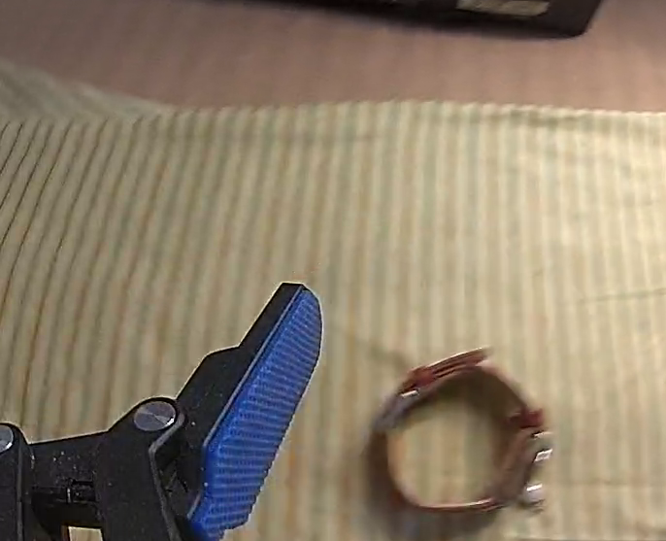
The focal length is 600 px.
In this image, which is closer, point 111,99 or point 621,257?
point 621,257

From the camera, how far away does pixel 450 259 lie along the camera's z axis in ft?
0.803

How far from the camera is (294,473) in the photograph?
0.212 m

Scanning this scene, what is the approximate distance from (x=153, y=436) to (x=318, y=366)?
0.485 ft

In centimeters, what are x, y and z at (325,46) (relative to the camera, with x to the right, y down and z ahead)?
(-0.7, -11.3, 29.2)

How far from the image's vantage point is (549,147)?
0.266 meters

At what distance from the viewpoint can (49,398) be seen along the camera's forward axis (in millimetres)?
219

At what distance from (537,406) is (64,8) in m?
0.315

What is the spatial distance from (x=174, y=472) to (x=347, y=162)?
19.9 cm

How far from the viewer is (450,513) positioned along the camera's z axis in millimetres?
206

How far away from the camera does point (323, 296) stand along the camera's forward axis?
0.239m

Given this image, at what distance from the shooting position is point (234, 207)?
0.828ft

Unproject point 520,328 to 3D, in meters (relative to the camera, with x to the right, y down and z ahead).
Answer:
(0.074, 0.025, 0.233)

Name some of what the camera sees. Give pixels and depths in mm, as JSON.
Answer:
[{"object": "striped cloth", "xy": [109, 227], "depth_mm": 247}, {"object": "brown-strapped watch", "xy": [464, 436], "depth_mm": 216}]

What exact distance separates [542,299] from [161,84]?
20.3 cm

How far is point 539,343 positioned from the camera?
230 millimetres

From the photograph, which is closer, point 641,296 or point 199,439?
point 199,439

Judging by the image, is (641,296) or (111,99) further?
(111,99)
